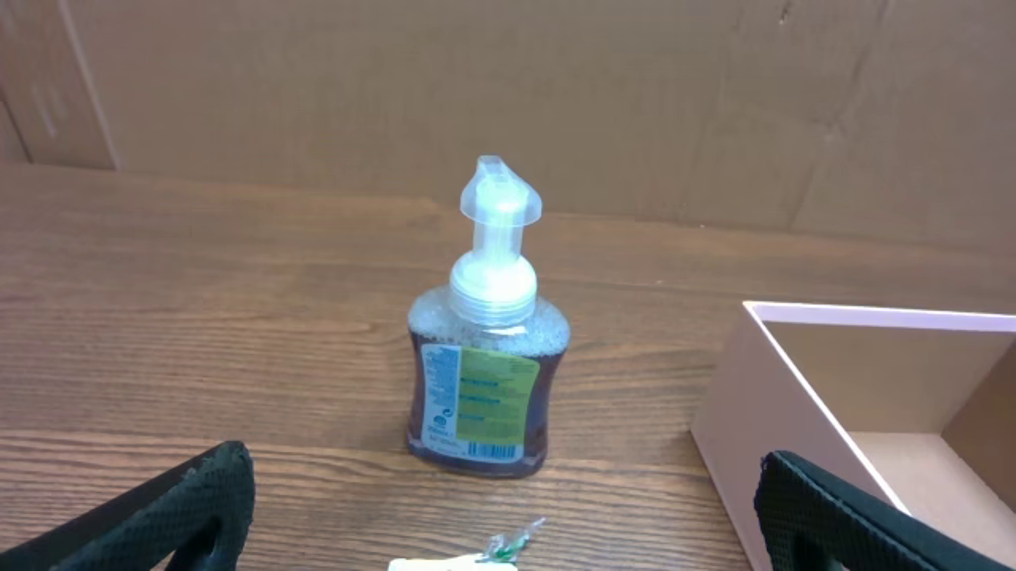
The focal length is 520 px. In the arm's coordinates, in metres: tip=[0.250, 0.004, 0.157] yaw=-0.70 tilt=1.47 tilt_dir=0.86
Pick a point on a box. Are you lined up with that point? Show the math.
Box: pixel (865, 387)
Where the gripper would land, going straight down: below the picture
Error right in the picture ≈ 0.248 m
Error up in the picture ≈ 0.187 m
Picture right, in the arm's axes = (cos(yaw), sin(yaw)) = (cos(-0.70), sin(-0.70)) = (0.765, -0.644)
Picture up, in the arm's axes = (-sin(yaw), cos(yaw)) = (0.644, 0.765)
Move = error right × picture right + error up × picture up = 0.248 × (0.765, -0.644) + 0.187 × (0.644, 0.765) = (0.310, -0.017) m
Target = tip + move = (0.250, 0.004) + (0.310, -0.017) = (0.560, -0.013) m
Length of the move = √(0.310² + (-0.017)²) = 0.310 m
Lined up (within 0.02 m)? 0.310 ≥ 0.02, so no
